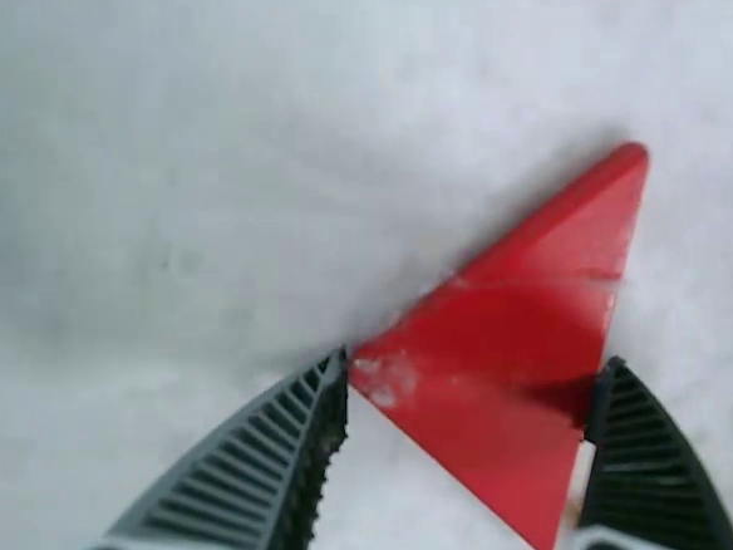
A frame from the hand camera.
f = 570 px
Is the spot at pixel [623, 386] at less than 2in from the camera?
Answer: nope
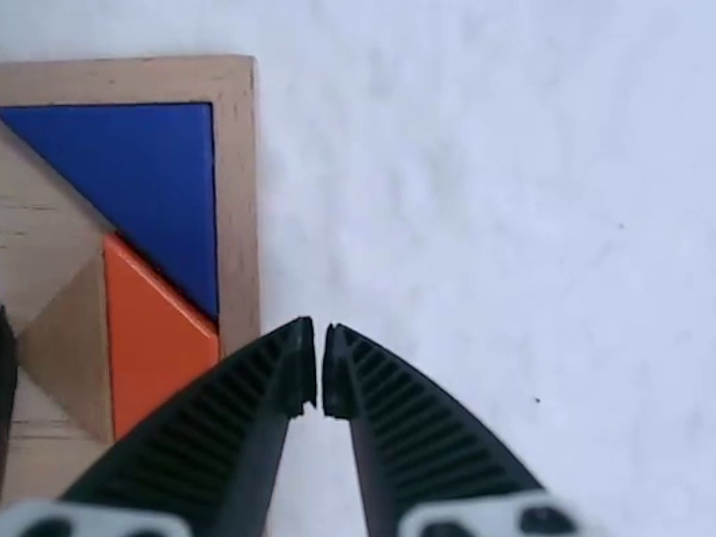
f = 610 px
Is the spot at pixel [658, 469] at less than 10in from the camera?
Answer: yep
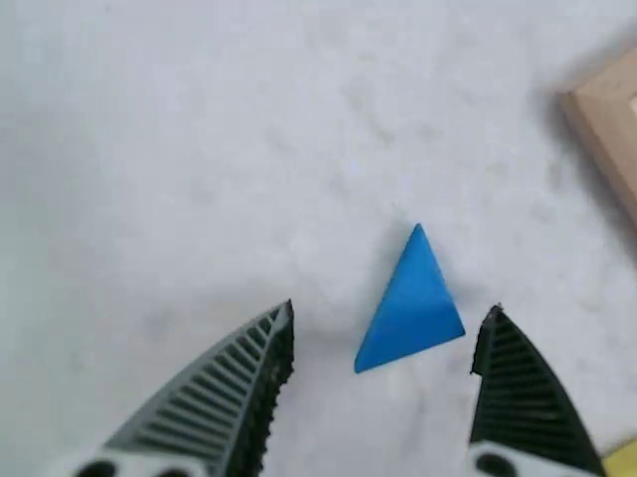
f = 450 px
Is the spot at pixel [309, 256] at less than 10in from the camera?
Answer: yep
